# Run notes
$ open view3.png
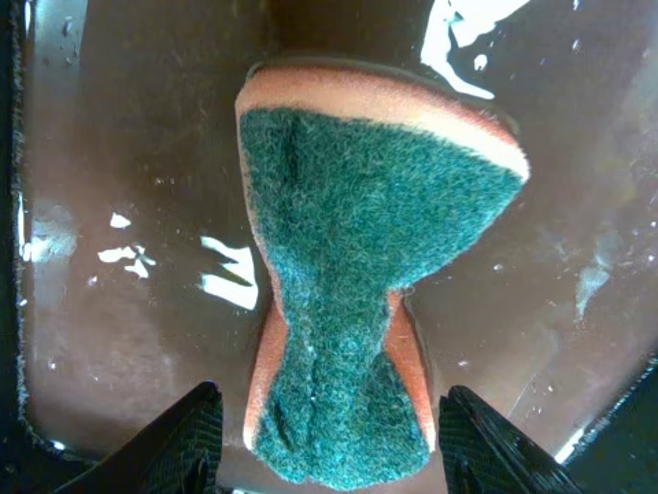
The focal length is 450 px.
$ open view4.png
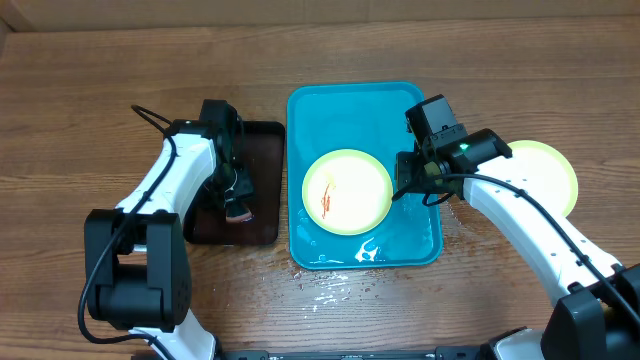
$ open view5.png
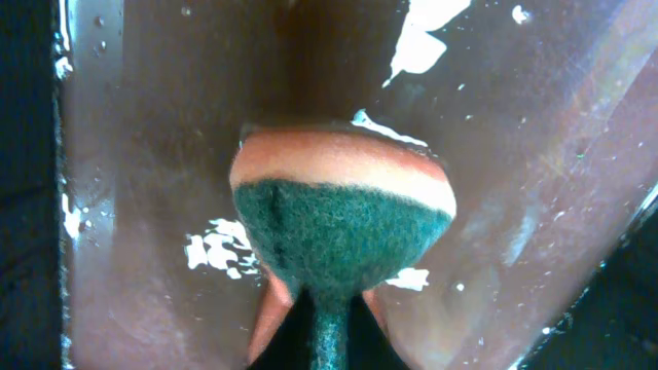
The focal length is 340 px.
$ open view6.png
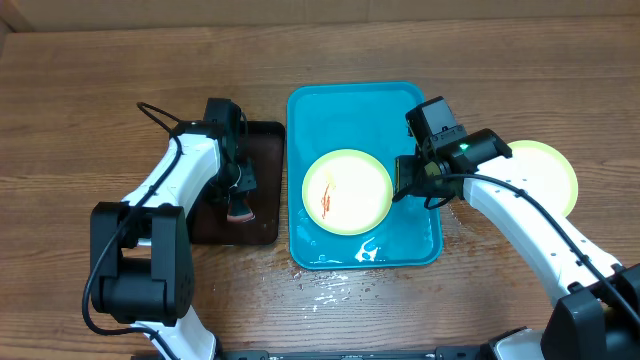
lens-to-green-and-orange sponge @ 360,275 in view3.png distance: 8.9 centimetres
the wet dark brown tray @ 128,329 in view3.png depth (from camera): 12.6 centimetres
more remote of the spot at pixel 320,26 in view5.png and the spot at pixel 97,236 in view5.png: the spot at pixel 97,236 in view5.png
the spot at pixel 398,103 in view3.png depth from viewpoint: 7.8 centimetres
